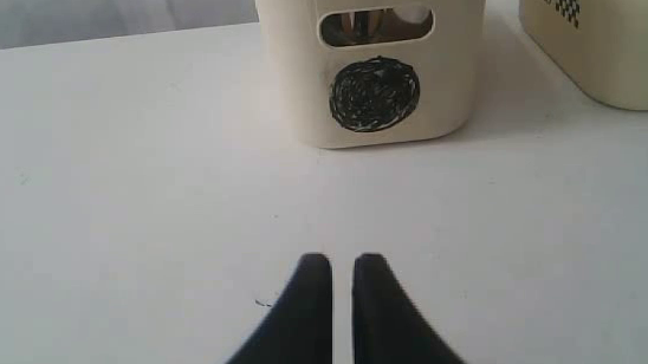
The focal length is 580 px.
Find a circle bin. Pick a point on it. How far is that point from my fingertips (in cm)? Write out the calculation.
Where the fingertips would meet: at (341, 295), depth ≈ 12.0 cm
Circle bin: at (371, 96), depth ≈ 42.5 cm
Forward = object depth − fingertip depth = 42.5 − 12.0 = 30.5 cm
Right of the fingertips ≈ 2.6 cm
Down from the fingertips ≈ -6.4 cm
Total distance = √(forward² + right² + down²) = √(30.5² + 2.6² + (-6.4)²) = 31.3 cm
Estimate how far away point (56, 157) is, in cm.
51.0
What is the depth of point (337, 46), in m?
0.408
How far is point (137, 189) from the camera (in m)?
0.460
